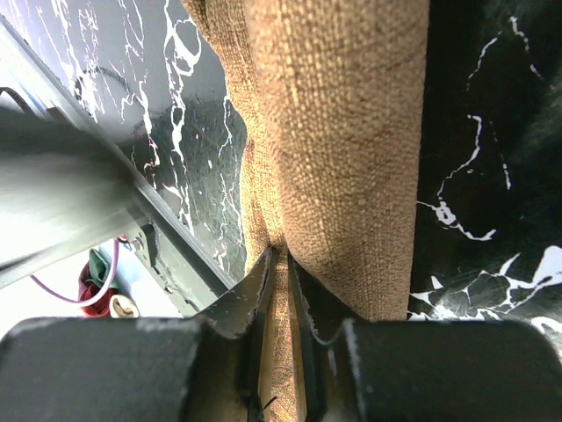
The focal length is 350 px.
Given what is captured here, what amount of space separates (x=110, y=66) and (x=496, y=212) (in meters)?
0.227

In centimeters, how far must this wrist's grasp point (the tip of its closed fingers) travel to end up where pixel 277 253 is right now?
1.2

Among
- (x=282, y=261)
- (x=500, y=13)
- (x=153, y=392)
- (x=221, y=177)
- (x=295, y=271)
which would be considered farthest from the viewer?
(x=221, y=177)

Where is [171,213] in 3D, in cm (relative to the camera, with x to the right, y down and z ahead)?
(-8.4, -0.1, 25.6)

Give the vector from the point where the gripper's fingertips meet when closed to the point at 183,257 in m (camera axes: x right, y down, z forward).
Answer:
(-0.081, 0.015, 0.132)

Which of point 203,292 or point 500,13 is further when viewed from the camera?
point 203,292

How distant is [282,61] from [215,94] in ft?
0.256

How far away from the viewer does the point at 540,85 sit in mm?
66

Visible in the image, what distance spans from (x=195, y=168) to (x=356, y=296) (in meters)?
0.121

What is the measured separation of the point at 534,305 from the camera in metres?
0.088

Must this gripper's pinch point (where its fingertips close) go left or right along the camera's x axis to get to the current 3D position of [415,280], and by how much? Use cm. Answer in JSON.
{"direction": "right", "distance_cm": 4.5}

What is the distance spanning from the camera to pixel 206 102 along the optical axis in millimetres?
153

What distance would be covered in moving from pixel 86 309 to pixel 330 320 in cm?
66.1

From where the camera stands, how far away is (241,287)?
0.331ft

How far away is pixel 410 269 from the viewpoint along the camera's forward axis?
110 mm

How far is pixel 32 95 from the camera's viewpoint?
424mm

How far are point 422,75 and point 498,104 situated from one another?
17mm

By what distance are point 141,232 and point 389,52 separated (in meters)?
0.286

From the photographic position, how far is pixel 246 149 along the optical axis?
0.472ft

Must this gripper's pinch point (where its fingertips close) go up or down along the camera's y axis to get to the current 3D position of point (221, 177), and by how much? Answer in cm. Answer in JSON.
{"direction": "up", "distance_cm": 3.9}

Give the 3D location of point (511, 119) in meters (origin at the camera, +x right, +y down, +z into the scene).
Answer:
(0.048, -0.020, 0.072)

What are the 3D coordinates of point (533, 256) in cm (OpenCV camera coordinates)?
(6.0, 1.0, 8.2)

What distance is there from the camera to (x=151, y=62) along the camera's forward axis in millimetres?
173

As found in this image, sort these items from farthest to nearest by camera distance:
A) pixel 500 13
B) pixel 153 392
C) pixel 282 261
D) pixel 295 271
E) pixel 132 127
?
pixel 132 127
pixel 282 261
pixel 295 271
pixel 500 13
pixel 153 392

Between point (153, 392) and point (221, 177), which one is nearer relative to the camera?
point (153, 392)

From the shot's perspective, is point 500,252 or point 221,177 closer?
point 500,252

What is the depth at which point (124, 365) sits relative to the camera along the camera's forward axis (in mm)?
32
